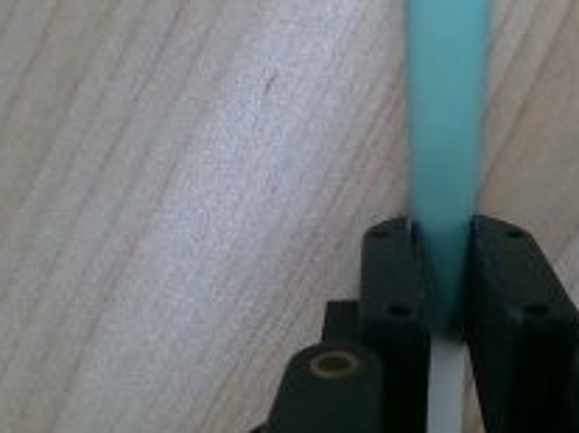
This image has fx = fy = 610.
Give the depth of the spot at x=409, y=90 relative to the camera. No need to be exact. Approximately 3 inches
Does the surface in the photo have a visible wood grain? Yes, it does.
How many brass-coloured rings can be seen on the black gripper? One.
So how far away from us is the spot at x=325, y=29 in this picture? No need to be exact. Approximately 4 inches
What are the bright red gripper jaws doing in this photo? The jaws are black, not red; they're on either side of a slim object.
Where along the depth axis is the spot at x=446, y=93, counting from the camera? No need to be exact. Approximately 3 inches
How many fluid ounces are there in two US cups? 16 fluid ounces.
